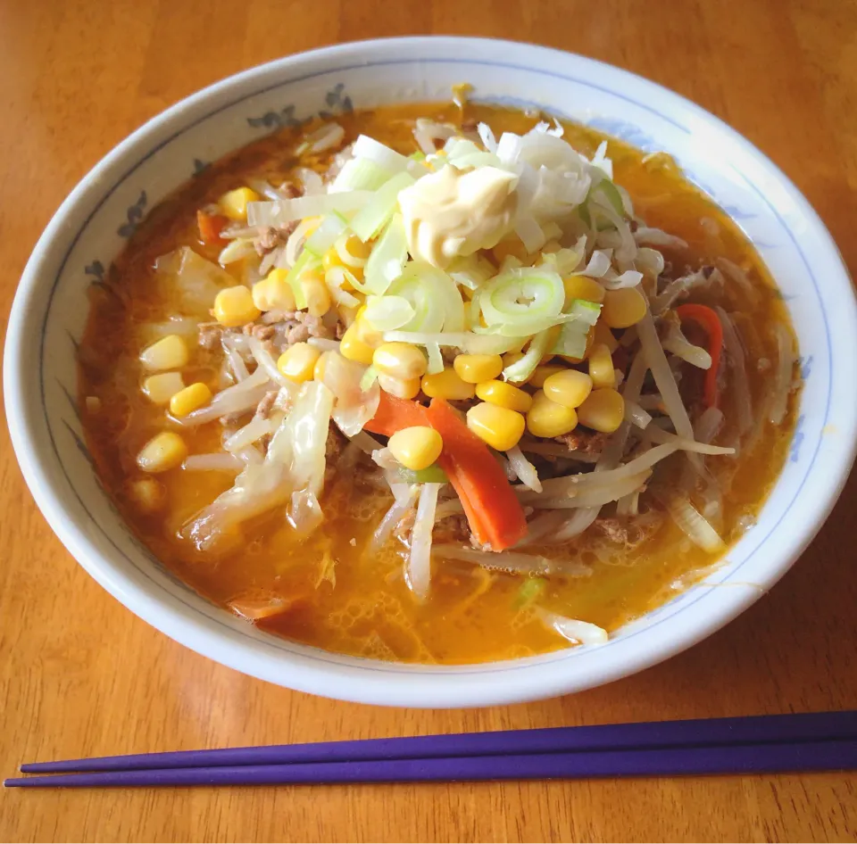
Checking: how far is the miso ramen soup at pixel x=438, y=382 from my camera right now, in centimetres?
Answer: Maybe 28.3 centimetres.
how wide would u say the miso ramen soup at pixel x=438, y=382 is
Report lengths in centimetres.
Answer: I'd put it at 19.0 centimetres.
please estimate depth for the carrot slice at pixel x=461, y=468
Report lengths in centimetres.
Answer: Approximately 28.3 centimetres.
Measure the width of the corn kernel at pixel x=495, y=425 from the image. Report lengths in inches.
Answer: 0.4 inches wide.
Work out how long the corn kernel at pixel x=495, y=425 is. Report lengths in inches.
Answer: That's around 0.6 inches.
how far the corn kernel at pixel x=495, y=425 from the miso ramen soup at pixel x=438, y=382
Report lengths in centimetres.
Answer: Close to 1.8 centimetres.
